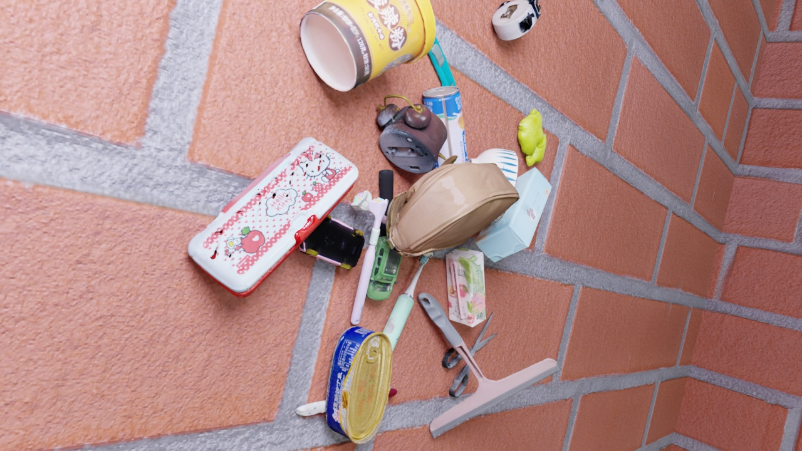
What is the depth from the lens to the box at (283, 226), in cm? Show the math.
Edges: (210, 276), (338, 152)
Physical size across the view: about 19.3 cm
Apparent size = sqrt((338 - 210)^2 + (276 - 152)^2) = 178 px
Focal length: about 570 px
Distance = focal length * physical size / apparent size = 570 * 19.3 / 178 = 61.8 cm
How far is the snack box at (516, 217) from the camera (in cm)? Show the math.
Edges: (545, 177), (489, 259)
Physical size across the view: about 16.5 cm
Apparent size = sqrt((545 - 489)^2 + (259 - 177)^2) = 99 px
Distance = focal length * physical size / apparent size = 570 * 16.5 / 99 = 95.0 cm
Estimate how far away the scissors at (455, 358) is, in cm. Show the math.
Edges: (493, 314), (448, 392)
Physical size across the view: about 16.1 cm
Apparent size = sqrt((493 - 448)^2 + (392 - 314)^2) = 90 px
Distance = focal length * physical size / apparent size = 570 * 16.1 / 90 = 102.0 cm
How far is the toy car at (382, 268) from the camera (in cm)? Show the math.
Edges: (386, 236), (373, 299)
Physical size across the view: about 8.8 cm
Apparent size = sqrt((386 - 373)^2 + (299 - 236)^2) = 64 px
Distance = focal length * physical size / apparent size = 570 * 8.8 / 64 = 78.4 cm
